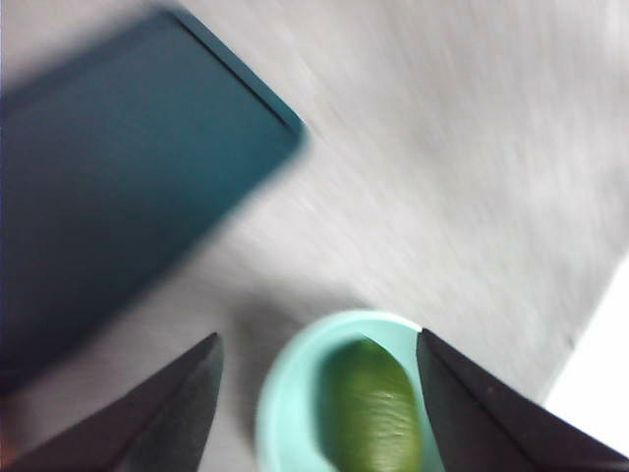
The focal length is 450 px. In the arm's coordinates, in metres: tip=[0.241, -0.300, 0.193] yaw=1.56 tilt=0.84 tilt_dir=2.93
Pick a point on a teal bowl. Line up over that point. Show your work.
Teal bowl: pixel (293, 442)
Where the gripper would land: (265, 407)
Error right in the picture: about 0.018 m
Error up in the picture: about -0.019 m
Picture right, in the arm's axes = (cos(yaw), sin(yaw)) = (cos(1.56), sin(1.56)) = (0.011, 1.000)
Picture up, in the arm's axes = (-sin(yaw), cos(yaw)) = (-1.000, 0.011)
Move = error right * picture right + error up * picture up = 0.018 * (0.011, 1.000) + (-0.019) * (-1.000, 0.011) = (0.019, 0.018) m
Target = tip + move = (0.241, -0.300) + (0.019, 0.018) = (0.260, -0.282) m
Distance to move = sqrt(0.019^2 + 0.018^2) = 0.026 m
Lined up before moving (within 0.02 m)? 0.026 >= 0.02, so no
